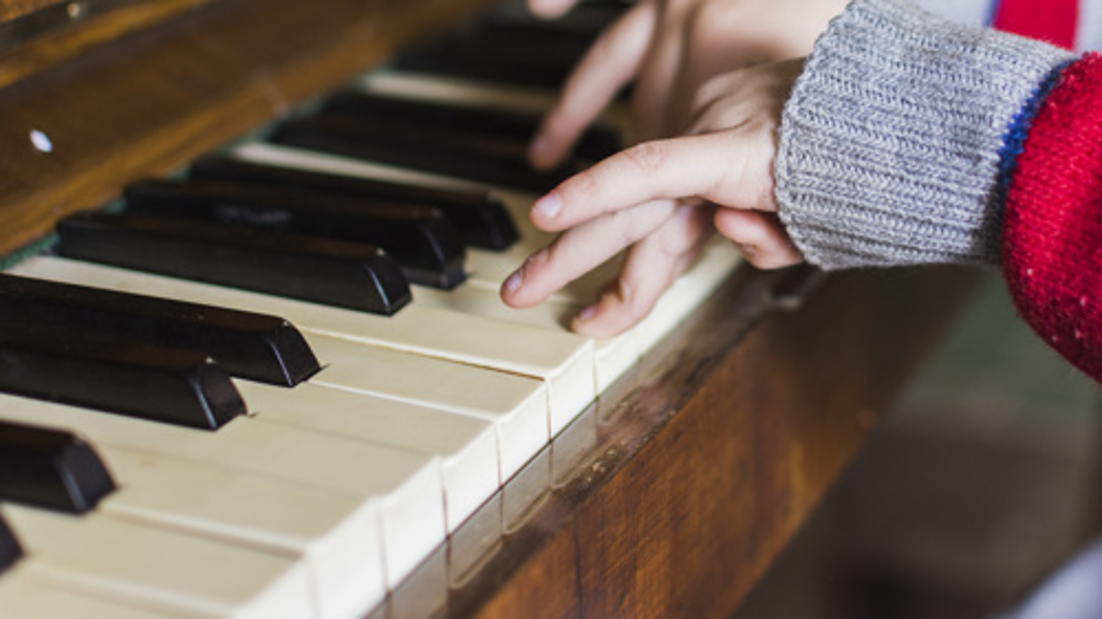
How wide does the hand have to open to take the ribbed knit cuff @ x=902, y=137? approximately 61 mm
Edge to edge, how wide is the black piano key @ x=239, y=261? approximately 12 mm
